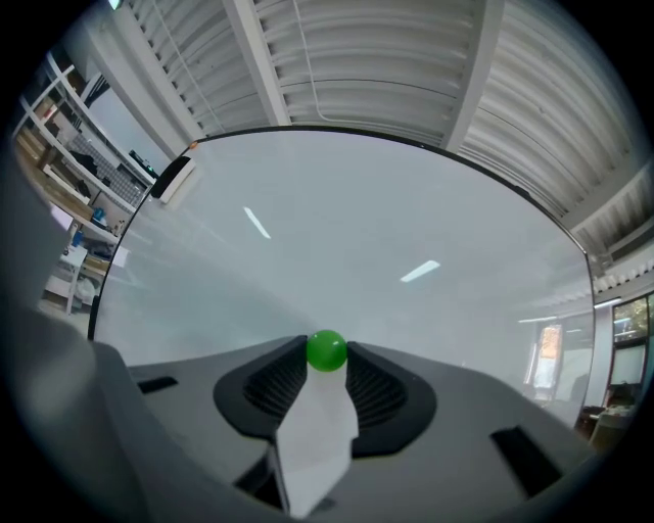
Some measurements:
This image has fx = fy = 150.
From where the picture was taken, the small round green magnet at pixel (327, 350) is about 3.8 inches away.
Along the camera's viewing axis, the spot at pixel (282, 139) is 9.6 inches out.
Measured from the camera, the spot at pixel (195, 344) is 5.0 inches away.
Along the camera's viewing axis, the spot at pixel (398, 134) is 42.0 inches out.
